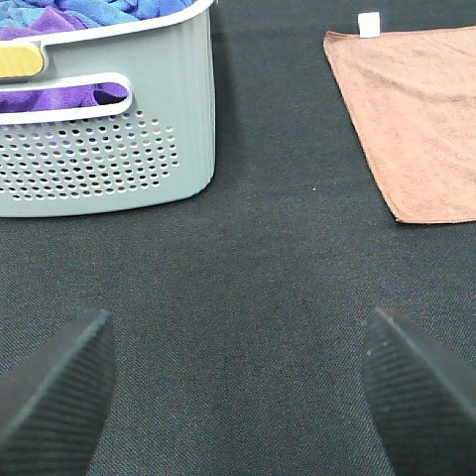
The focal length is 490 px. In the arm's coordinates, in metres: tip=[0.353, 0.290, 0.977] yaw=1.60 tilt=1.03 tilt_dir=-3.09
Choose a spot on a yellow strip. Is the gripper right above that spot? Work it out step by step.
Yellow strip: pixel (3, 59)
Spot straight below the gripper: below the image
Offset right in the image ≈ -0.153 m
Offset up in the image ≈ 0.229 m
Image right, in the arm's axes = (cos(yaw), sin(yaw)) = (cos(1.60), sin(1.60)) = (-0.029, 1.000)
Image up, in the arm's axes = (-sin(yaw), cos(yaw)) = (-1.000, -0.029)
Move = offset right · image right + offset up · image up = -0.153 · (-0.029, 1.000) + 0.229 · (-1.000, -0.029) = (-0.225, -0.160) m
Target = tip + move = (0.353, 0.290) + (-0.225, -0.160) = (0.128, 0.130) m
Distance to move = √((-0.225)² + (-0.160)²) = 0.276 m
Lined up (within 0.02 m)? 0.276 ≥ 0.02, so no
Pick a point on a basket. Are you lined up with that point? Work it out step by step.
Basket: pixel (135, 153)
Spot straight below the gripper: below the image
Offset right in the image ≈ -0.088 m
Offset up in the image ≈ 0.249 m
Image right, in the arm's axes = (cos(yaw), sin(yaw)) = (cos(1.60), sin(1.60)) = (-0.029, 1.000)
Image up, in the arm's axes = (-sin(yaw), cos(yaw)) = (-1.000, -0.029)
Move = offset right · image right + offset up · image up = -0.088 · (-0.029, 1.000) + 0.249 · (-1.000, -0.029) = (-0.246, -0.095) m
Target = tip + move = (0.353, 0.290) + (-0.246, -0.095) = (0.107, 0.195) m
Distance to move = √((-0.246)² + (-0.095)²) = 0.264 m
Lined up (within 0.02 m)? 0.264 ≥ 0.02, so no
